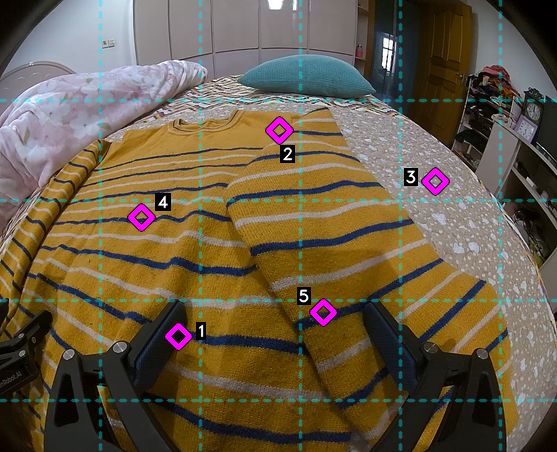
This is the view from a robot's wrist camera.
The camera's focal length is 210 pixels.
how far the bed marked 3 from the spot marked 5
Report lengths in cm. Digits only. 23.6
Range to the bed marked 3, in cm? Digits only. 20.4
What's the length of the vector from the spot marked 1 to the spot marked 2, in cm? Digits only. 27.1
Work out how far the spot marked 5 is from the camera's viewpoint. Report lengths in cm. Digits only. 9.1
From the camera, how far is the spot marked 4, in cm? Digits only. 15.7
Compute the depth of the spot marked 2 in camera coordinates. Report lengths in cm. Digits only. 26.7
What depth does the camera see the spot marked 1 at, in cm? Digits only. 8.9
